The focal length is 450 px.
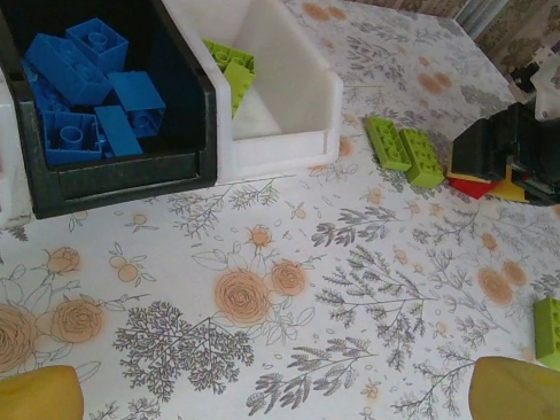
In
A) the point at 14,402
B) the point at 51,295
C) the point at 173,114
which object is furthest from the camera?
the point at 173,114

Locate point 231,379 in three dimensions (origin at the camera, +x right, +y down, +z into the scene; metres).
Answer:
(-0.030, 0.104, 0.270)

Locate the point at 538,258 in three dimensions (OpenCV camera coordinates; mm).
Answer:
(278, 53, 485)

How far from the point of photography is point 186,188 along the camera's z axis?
306 millimetres

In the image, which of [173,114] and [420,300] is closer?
[173,114]

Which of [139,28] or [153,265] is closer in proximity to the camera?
[153,265]

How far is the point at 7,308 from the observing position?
0.787 ft

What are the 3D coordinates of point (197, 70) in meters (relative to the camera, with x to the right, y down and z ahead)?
(-0.055, -0.094, 0.301)

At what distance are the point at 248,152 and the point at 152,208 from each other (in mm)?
80

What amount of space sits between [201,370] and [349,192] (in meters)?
0.219

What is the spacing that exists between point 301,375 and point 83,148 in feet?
0.668

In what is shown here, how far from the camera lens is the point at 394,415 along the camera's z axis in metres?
0.303

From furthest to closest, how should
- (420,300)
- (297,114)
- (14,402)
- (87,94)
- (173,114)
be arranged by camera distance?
(297,114)
(420,300)
(173,114)
(87,94)
(14,402)

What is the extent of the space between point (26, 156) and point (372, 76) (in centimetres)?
43.4

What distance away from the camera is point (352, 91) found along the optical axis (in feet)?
1.713

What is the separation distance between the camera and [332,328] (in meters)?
0.323

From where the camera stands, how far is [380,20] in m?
0.671

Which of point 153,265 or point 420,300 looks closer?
point 153,265

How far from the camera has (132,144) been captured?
298 mm

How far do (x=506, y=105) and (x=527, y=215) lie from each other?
0.234 meters

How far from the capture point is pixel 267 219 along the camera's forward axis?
1.167ft

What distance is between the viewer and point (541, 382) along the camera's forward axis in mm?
78

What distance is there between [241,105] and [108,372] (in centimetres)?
26.5
